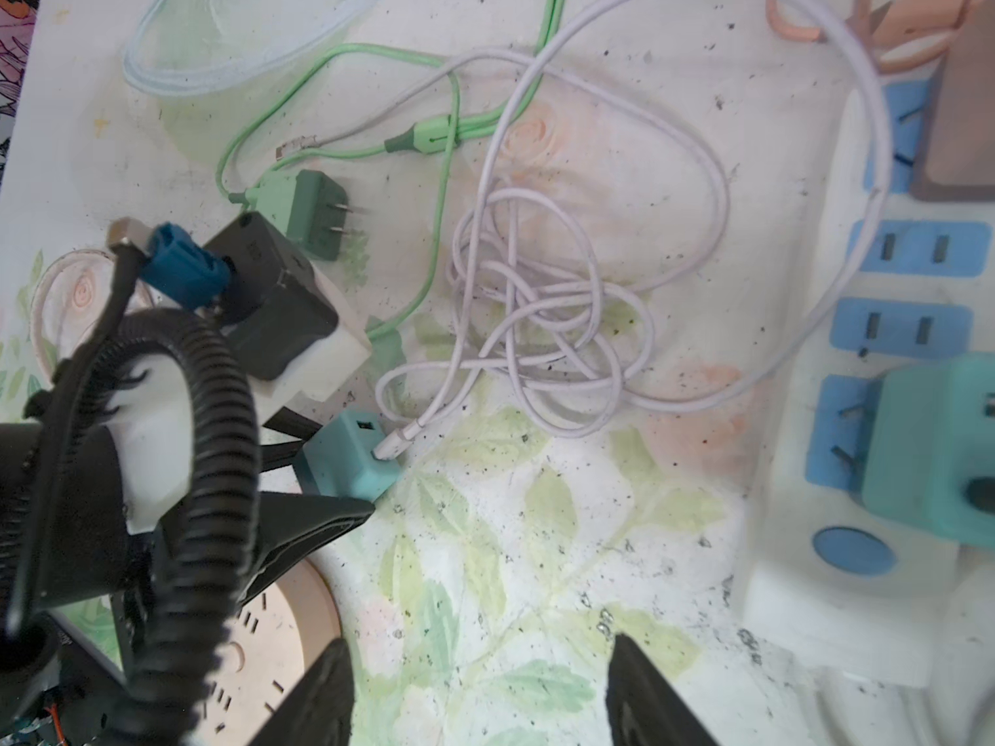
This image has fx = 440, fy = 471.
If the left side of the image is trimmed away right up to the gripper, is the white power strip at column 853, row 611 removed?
no
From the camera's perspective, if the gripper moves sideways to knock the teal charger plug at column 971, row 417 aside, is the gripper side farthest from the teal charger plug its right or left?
left
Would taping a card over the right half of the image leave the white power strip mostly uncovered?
no
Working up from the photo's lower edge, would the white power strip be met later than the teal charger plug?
no
